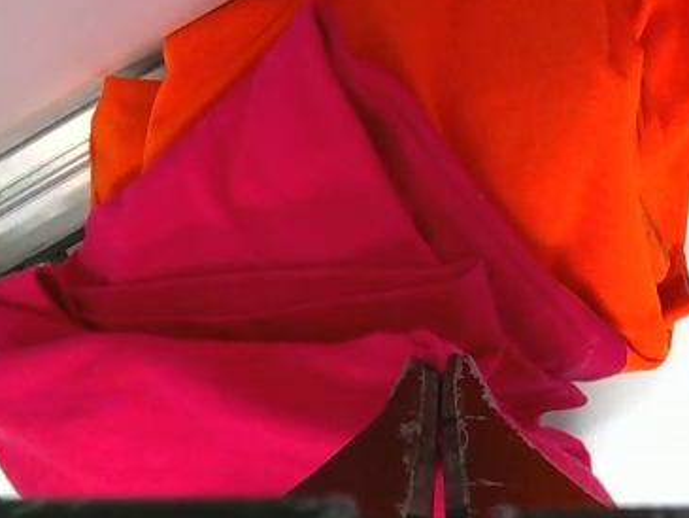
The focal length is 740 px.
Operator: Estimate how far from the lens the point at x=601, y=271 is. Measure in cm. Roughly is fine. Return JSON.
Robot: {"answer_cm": 21}
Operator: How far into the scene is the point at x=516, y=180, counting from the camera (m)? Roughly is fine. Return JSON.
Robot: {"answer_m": 0.19}
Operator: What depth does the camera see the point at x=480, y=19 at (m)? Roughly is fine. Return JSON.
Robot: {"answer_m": 0.19}
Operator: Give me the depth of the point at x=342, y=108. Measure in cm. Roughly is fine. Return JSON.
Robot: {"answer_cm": 19}
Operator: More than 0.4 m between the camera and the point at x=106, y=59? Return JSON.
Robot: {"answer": false}
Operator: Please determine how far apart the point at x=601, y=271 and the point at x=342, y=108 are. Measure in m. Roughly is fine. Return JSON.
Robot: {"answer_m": 0.09}
